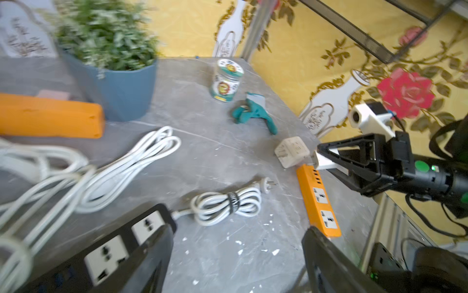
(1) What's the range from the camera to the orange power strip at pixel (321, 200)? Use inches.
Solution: 14.8 in
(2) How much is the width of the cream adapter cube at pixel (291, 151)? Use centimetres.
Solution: 7.7 cm
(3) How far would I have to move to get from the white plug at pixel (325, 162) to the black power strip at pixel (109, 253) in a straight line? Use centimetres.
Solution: 30.4 cm
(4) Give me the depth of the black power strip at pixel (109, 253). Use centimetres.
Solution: 19.6 cm
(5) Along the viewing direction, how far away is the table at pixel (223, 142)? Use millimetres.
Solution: 404 mm
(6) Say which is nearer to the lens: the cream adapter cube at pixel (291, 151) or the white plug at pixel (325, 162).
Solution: the white plug
